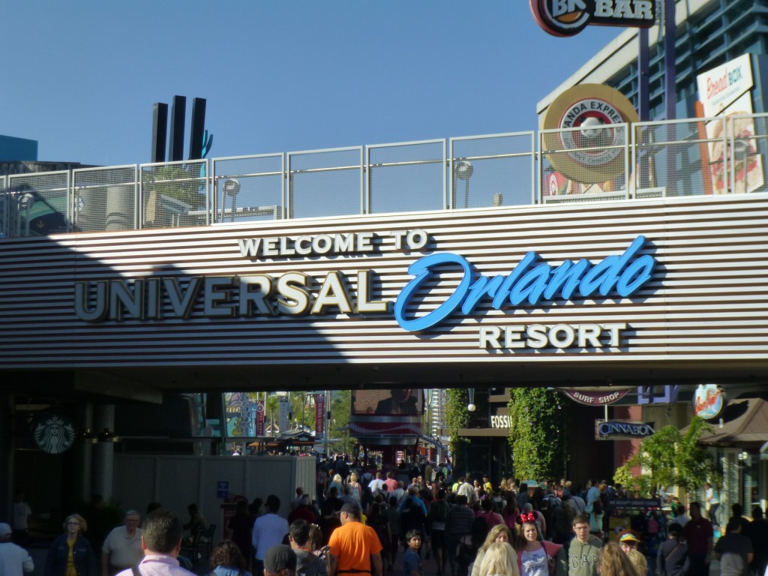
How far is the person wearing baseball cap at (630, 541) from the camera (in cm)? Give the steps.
Endpoints: (628, 529), (628, 553)
Physical span ≈ 26.3 cm
Apparent span = 553 − 529 = 24 px
Focal length ≈ 1040 px
Depth = focal length × physical span ÷ apparent span = 1040 × 26.3 ÷ 24 = 1139.7 cm
